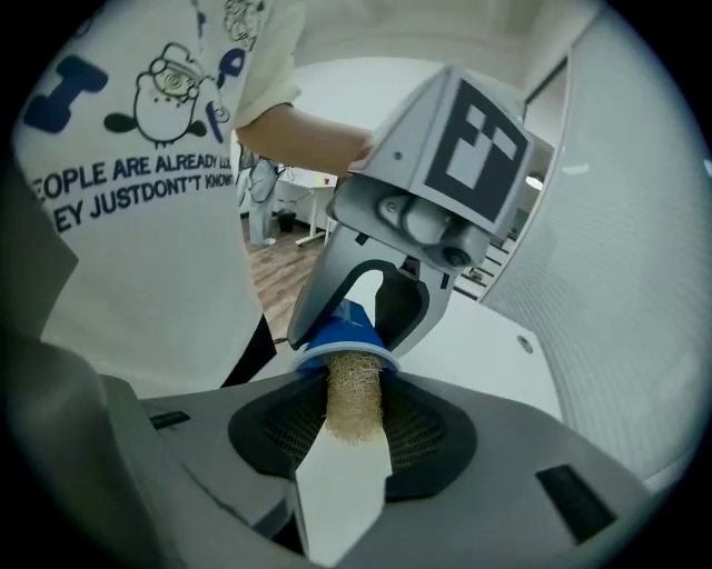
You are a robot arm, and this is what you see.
(1) In the actual world, the spot at (373, 410) is how far from the cup located at (340, 332)? Tell me briefly.
Solution: Estimated: 4.6 centimetres.
(2) What's the distance from my viewpoint to the cup located at (340, 332)? Tell me briefly.
Solution: That's 9.7 centimetres.
(3) i need the depth for the spot at (323, 229)
Tell me briefly.
Solution: It's 219.2 centimetres away.
(4) What's the depth to the spot at (286, 216)? Tell me briefly.
Solution: Its depth is about 202.6 centimetres.
(5) What's the camera's distance to the spot at (296, 268)? Tell me briefly.
Solution: 157.7 centimetres or so.
(6) Between the spot at (298, 272) and the spot at (406, 367), which is further from where the shot was taken? Tell me briefly.
Solution: The spot at (298, 272) is the more distant one.
